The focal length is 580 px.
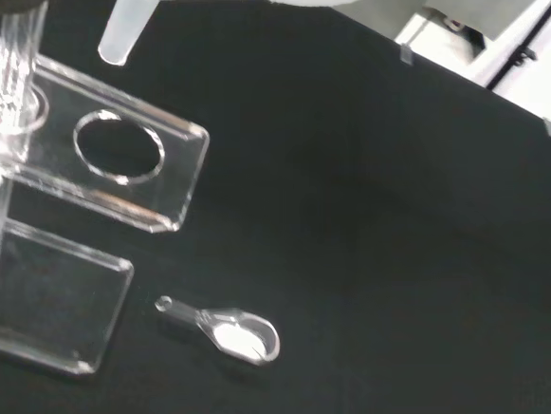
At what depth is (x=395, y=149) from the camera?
735mm

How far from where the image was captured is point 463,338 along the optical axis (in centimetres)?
60.4

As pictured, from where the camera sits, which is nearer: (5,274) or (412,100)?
(5,274)

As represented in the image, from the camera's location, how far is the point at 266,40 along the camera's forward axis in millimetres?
742

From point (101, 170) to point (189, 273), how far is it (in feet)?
0.400

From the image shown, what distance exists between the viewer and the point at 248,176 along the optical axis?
0.597 meters

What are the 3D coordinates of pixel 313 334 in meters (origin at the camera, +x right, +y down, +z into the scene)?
(0.034, 0.116, 0.523)

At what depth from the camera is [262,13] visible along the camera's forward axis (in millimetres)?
770

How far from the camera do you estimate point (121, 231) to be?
494 millimetres

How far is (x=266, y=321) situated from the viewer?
1.642 feet

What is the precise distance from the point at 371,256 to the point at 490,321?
6.08 inches

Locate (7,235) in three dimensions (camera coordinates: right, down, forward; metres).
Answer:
(-0.206, 0.022, 0.448)

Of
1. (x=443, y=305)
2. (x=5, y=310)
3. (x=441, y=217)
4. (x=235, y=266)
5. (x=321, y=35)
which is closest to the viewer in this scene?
(x=5, y=310)

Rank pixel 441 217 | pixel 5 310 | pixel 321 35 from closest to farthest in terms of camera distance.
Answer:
pixel 5 310
pixel 441 217
pixel 321 35

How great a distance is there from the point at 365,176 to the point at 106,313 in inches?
13.86

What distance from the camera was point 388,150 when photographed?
72.7 cm

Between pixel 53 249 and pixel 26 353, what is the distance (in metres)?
0.086

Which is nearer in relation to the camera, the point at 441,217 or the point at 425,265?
the point at 425,265

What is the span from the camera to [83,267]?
0.460 metres

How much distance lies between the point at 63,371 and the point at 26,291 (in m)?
0.066

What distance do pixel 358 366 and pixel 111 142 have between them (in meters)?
0.307

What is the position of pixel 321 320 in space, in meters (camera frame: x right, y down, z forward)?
(0.042, 0.105, 0.536)
